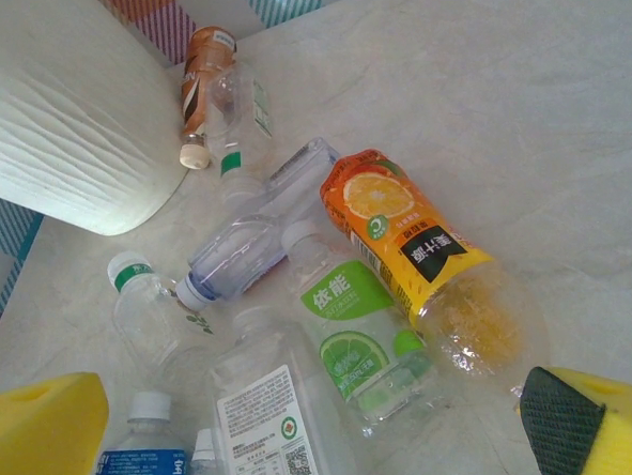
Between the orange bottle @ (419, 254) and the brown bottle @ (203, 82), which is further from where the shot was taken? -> the brown bottle
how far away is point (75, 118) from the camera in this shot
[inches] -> approx. 15.0in
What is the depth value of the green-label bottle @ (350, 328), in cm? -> approx. 25.3cm
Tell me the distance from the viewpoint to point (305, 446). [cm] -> approx. 24.2cm
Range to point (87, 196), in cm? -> approx. 43.8cm
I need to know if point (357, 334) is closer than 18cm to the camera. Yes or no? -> no
